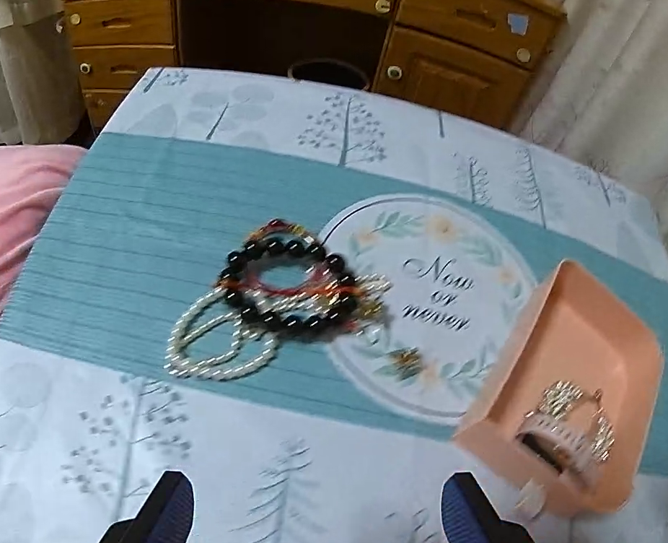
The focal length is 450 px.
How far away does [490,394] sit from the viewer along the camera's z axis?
0.265m

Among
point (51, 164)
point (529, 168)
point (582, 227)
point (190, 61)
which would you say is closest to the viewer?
point (582, 227)

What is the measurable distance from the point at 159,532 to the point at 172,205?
1.018ft

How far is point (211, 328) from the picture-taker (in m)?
0.295

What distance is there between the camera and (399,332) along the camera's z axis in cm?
31.7

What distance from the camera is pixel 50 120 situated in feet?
3.602

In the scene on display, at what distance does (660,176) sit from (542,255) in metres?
0.352

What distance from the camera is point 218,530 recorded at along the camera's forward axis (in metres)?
0.223

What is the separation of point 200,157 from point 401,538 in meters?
0.349

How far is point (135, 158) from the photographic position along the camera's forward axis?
0.377 meters

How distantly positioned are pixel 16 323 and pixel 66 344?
51 mm

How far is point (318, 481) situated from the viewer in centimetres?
24.9

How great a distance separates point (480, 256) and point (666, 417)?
0.243 meters

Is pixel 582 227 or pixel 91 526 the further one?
pixel 582 227

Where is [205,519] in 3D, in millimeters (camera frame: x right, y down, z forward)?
(-77, 144, 225)

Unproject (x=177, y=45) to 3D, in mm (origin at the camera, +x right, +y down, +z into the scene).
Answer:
(-378, -597, 987)

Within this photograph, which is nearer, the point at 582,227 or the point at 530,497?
the point at 530,497

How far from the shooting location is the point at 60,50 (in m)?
1.007

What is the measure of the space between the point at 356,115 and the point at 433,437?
13.08 inches

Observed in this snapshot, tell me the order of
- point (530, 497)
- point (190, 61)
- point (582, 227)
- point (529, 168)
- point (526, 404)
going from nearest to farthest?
point (530, 497) → point (526, 404) → point (582, 227) → point (529, 168) → point (190, 61)

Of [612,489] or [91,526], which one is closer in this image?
[91,526]

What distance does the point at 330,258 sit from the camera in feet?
1.054

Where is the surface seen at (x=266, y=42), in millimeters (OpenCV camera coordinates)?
(-195, -724, 1251)
